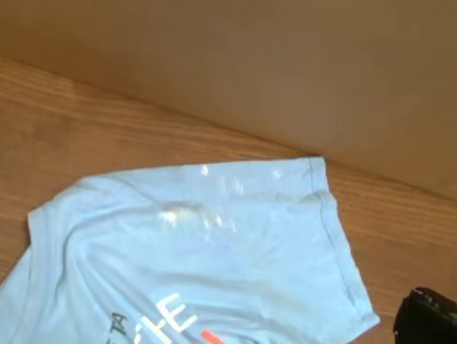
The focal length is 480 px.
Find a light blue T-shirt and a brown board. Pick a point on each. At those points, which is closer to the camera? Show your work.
Light blue T-shirt: pixel (180, 294), depth ≈ 44.3 cm
Brown board: pixel (384, 15), depth ≈ 34.5 cm
Compare the depths: 34.5 < 44.3
Closer to the camera: brown board
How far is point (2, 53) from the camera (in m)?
0.505
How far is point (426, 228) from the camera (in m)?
0.555
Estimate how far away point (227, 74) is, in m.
0.452
